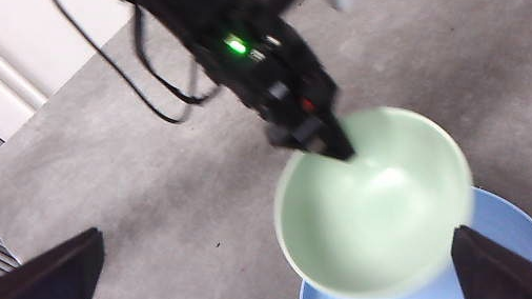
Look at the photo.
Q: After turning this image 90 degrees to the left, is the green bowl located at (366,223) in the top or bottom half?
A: top
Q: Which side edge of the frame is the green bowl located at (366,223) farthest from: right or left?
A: left
